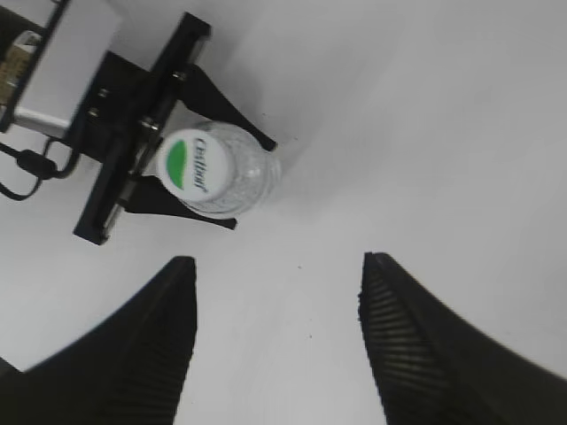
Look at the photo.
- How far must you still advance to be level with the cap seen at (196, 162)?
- 0.076m
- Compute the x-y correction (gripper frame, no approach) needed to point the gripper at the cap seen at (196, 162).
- 0.035m to the left, 0.010m up
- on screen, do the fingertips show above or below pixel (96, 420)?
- above
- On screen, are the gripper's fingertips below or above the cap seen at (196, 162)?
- below
